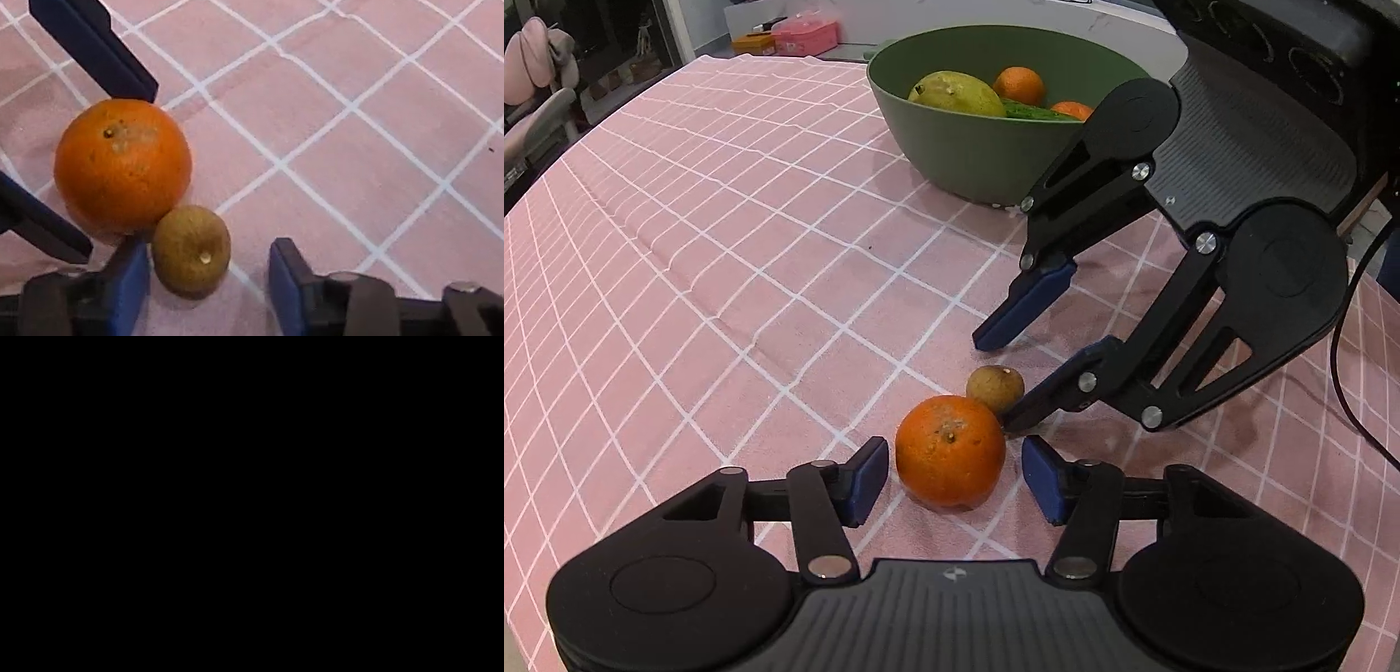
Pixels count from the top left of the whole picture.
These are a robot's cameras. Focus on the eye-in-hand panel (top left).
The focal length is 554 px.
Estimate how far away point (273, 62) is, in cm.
22.5
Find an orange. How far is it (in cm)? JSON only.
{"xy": [123, 167], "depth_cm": 15.7}
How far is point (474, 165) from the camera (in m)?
0.191
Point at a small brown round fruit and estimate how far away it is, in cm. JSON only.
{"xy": [191, 249], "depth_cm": 15.5}
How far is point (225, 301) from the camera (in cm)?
16.5
